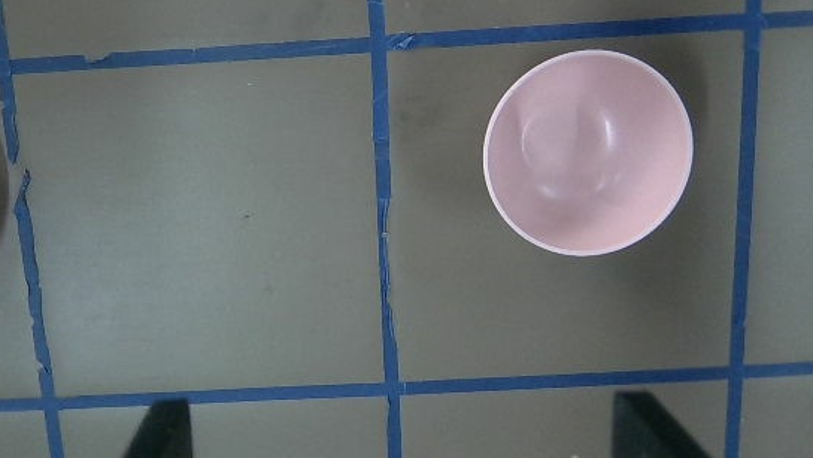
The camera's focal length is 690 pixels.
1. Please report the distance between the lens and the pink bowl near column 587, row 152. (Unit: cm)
45.0 cm
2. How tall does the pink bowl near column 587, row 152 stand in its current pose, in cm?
5.1 cm
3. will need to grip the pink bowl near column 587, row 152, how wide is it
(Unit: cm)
11.8 cm
